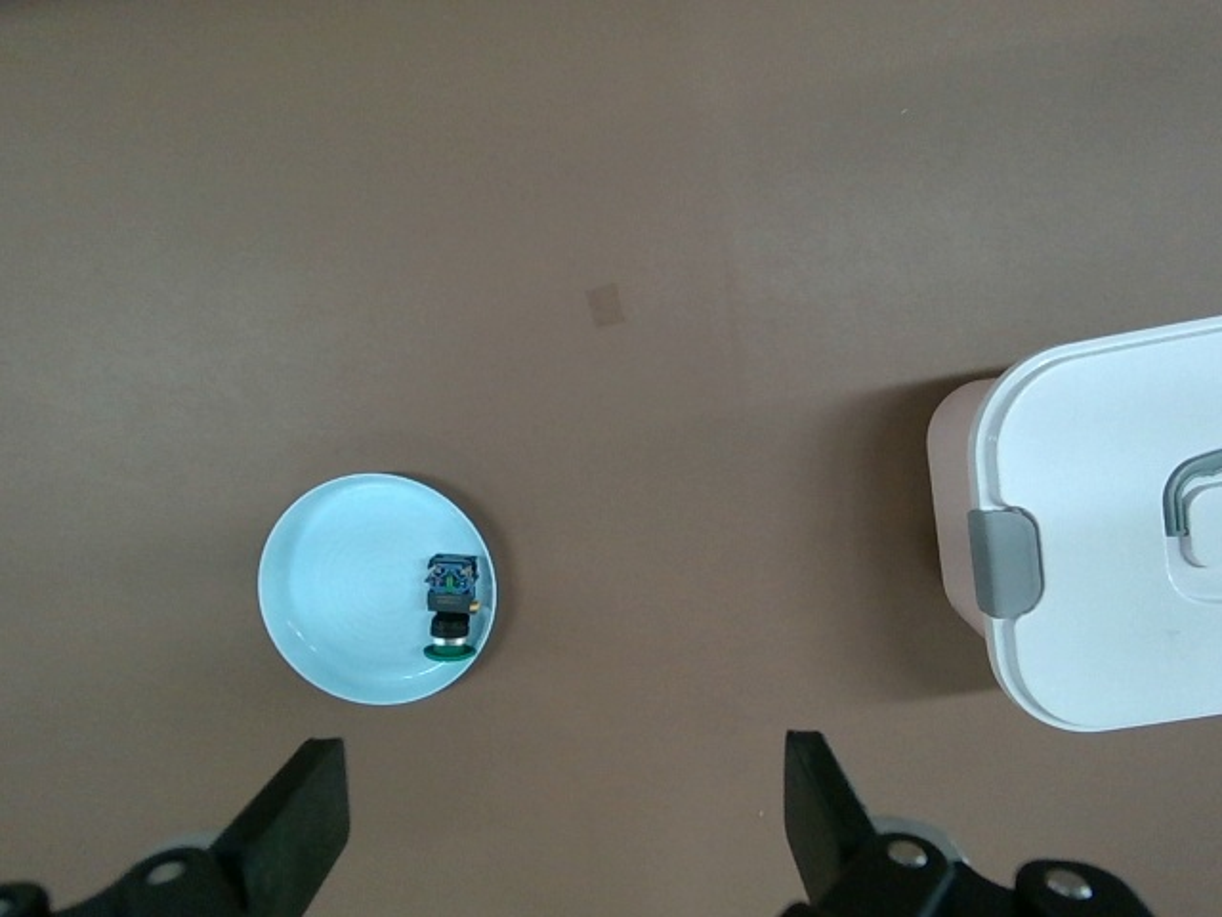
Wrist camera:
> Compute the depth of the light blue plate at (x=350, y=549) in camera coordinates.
From the lens, the light blue plate at (x=350, y=549) is about 58.2 cm away.
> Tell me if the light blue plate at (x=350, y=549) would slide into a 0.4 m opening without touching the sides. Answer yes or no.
Yes.
